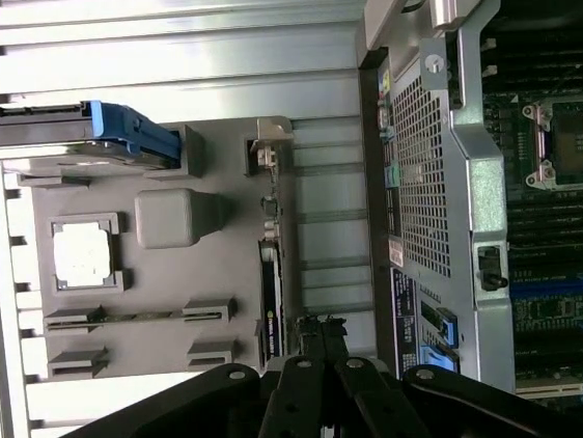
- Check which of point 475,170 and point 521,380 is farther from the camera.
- point 521,380
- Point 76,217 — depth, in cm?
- roughly 32.4cm
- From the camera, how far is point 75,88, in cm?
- roughly 34.0cm
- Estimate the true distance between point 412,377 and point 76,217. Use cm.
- roughly 30.2cm
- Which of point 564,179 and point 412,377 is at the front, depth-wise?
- point 412,377
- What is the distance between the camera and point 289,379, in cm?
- roughly 9.8cm
